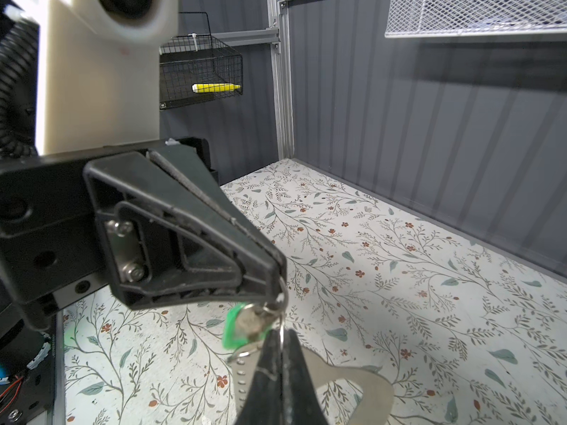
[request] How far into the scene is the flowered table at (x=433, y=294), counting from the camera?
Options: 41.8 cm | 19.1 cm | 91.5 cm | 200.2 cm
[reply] 41.8 cm
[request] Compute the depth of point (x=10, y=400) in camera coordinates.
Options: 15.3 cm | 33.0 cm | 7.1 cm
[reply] 33.0 cm
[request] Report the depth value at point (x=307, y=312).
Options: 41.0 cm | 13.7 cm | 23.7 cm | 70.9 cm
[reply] 41.0 cm
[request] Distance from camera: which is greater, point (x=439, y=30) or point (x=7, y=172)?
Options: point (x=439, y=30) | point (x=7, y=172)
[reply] point (x=439, y=30)
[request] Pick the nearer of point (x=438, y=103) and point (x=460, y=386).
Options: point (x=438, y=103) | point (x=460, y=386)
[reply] point (x=460, y=386)
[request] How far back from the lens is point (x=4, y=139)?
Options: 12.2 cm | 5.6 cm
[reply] 12.2 cm
